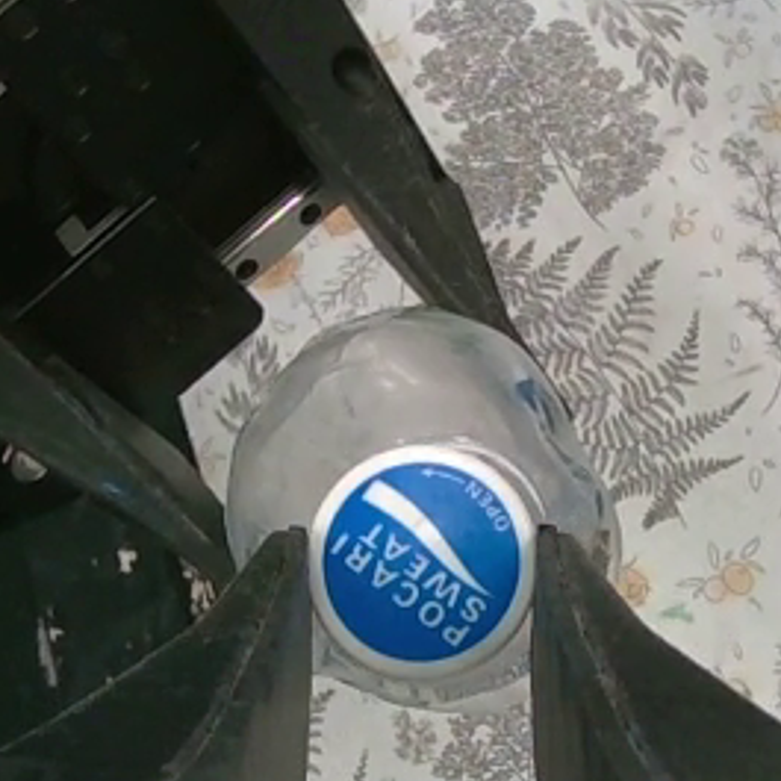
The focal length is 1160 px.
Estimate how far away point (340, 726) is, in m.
0.471
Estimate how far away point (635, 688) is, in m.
0.092
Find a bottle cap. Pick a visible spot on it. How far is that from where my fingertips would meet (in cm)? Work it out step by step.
Where the fingertips would meet: at (429, 557), depth ≈ 14.9 cm
Bottle cap: at (422, 540), depth ≈ 14.3 cm
Forward = object depth - fingertip depth = 14.3 - 14.9 = -0.6 cm
Right of the fingertips ≈ -0.1 cm
Down from the fingertips ≈ -0.3 cm
Distance = √(forward² + right² + down²) = √((-0.6)² + (-0.1)² + (-0.3)²) = 0.7 cm
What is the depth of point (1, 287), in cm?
24.0
